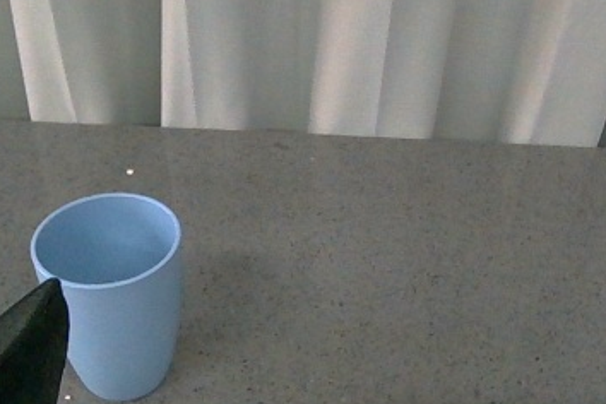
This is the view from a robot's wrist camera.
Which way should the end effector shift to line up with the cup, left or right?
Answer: For the cup, it's left.
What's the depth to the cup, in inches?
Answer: Approximately 16.4 inches.
